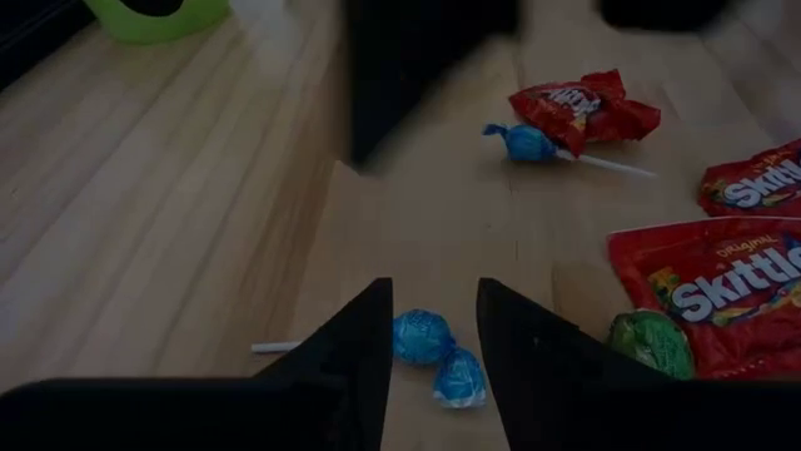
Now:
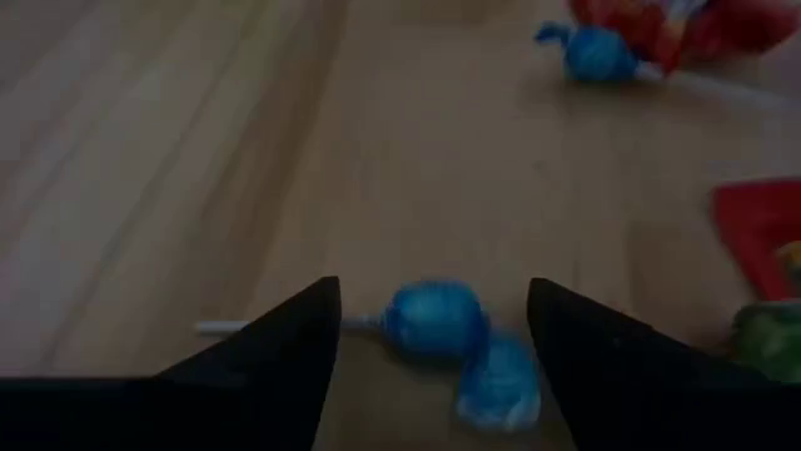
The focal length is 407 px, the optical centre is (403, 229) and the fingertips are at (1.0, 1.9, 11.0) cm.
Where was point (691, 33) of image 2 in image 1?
[591, 126]
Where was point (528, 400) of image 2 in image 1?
[477, 394]
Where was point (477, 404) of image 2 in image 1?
[445, 397]
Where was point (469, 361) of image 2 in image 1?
[440, 368]
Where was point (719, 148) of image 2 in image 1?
[613, 208]
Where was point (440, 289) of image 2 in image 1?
[420, 317]
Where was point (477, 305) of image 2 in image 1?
[447, 328]
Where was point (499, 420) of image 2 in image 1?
[460, 405]
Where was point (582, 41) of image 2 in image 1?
[516, 136]
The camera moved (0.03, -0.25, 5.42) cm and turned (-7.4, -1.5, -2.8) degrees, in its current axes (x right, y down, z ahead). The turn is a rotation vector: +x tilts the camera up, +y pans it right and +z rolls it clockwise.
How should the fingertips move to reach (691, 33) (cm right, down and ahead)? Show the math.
Same point in image 1: (591, 126)
Lens distortion: small
Without the rotation = (591, 126) rotated by (7.4, 1.5, 2.8) degrees = (619, 76)
Disparity in x = 619 - 691 = -72 px
Pixels from centre = 619 - 403 = 216 px
Depth = (focal length × move right - pixels from centre × move ahead) / disparity = (407 × 0.03 - 216 × 5.42) / (-72) = (12.21 - 1170.72) / (-72) = -1158.51 / (-72) = 16.1 cm
Right of the camera ≈ 11.6 cm
Down from the camera ≈ -7.9 cm
Offset = (right, down, depth) - fingertips = (11.6, -7.9, 16.1) - (1.0, 1.9, 11.0) = (10.6, -9.8, 5.1) cm
Would the fingertips close on that exact spot? no
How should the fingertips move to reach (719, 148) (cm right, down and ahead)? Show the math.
Same point in image 1: (613, 208)
Lens distortion: small
Without the rotation = (613, 208) rotated by (7.4, 1.5, 2.8) degrees = (632, 165)
Disparity in x = 632 - 719 = -87 px
Pixels from centre = 632 - 403 = 229 px
Depth = (focal length × move right - pixels from centre × move ahead) / disparity = (407 × 0.03 - 229 × 5.42) / (-87) = (12.21 - 1241.18) / (-87) = -1228.97 / (-87) = 14.1 cm
Right of the camera ≈ 11.1 cm
Down from the camera ≈ -2.9 cm
Offset = (right, down, depth) - fingertips = (11.1, -2.9, 14.1) - (1.0, 1.9, 11.0) = (10.1, -4.8, 3.1) cm
Would the fingertips close on that exact spot? no
